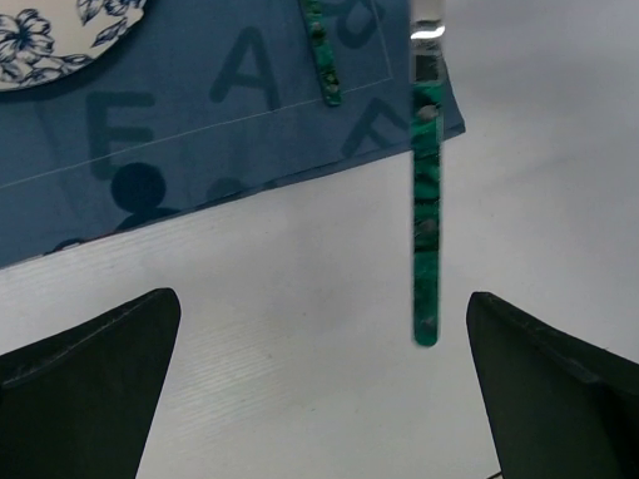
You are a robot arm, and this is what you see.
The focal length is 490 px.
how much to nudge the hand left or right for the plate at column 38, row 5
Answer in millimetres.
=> 182 mm left.
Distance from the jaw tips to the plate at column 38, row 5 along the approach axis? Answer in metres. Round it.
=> 0.22 m.
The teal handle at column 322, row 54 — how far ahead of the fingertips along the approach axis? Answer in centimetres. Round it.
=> 25 cm.
